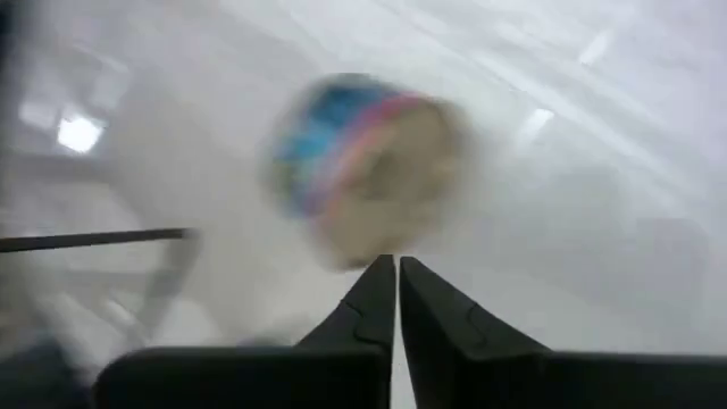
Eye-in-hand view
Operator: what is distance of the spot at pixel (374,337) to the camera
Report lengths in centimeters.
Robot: 6.0cm
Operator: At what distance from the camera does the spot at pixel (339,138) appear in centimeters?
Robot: 14.0cm
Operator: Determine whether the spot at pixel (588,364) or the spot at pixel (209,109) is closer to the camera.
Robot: The spot at pixel (588,364)
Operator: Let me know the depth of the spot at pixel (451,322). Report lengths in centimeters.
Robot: 6.7cm
